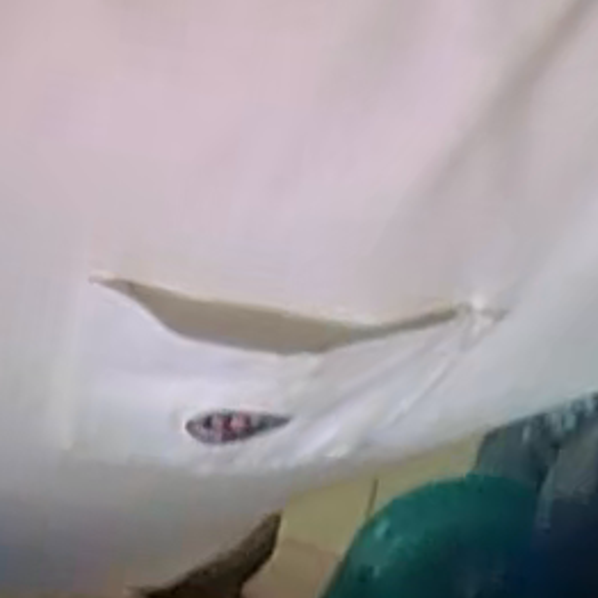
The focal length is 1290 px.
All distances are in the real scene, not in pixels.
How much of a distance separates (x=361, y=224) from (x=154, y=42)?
0.188 ft

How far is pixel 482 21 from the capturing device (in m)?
0.213

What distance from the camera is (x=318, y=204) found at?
0.249 m

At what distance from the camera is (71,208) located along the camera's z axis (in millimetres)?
260

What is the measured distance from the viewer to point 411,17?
0.214 metres

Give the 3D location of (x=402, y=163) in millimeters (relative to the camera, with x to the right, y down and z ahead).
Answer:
(19, -25, 239)

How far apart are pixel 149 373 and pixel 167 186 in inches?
2.89

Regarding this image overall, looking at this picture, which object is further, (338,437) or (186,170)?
(338,437)

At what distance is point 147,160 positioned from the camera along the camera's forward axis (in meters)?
0.243

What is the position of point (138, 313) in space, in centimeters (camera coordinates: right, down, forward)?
(-3.6, 0.3, 28.5)

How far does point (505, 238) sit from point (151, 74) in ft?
0.272

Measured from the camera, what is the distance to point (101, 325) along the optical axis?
297mm

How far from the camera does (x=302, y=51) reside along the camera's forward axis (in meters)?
0.222

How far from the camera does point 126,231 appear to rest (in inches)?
10.33

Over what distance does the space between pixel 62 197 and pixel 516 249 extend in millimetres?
94

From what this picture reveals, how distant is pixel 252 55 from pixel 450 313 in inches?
3.66

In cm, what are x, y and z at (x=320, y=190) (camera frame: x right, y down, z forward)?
(0.4, -2.0, 24.6)

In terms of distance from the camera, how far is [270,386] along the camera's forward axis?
12.19 inches

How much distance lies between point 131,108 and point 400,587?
860mm
